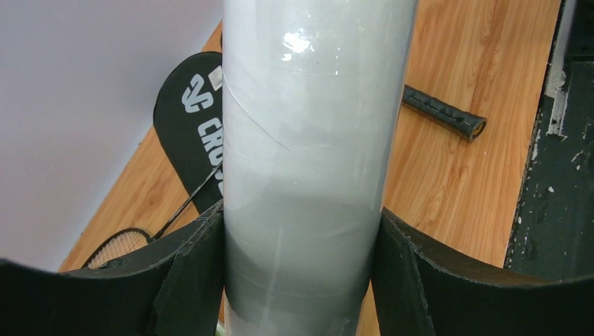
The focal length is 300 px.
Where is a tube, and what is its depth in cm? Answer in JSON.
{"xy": [316, 54], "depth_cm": 7.9}
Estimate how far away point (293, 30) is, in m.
0.078
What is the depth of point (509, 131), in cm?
34.4
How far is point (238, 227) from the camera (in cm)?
10.5
